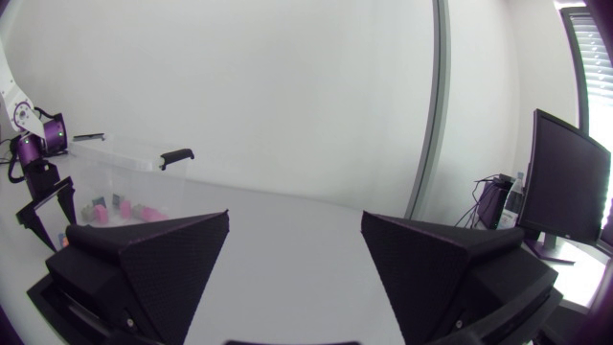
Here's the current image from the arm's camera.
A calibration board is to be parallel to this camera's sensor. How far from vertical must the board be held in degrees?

11

